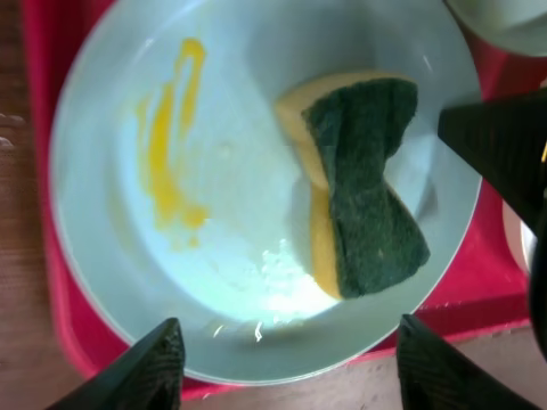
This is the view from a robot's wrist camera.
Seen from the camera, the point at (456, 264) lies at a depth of 222 mm.
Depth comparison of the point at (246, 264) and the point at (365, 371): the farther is the point at (365, 371).
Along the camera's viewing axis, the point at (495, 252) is 230 mm out.
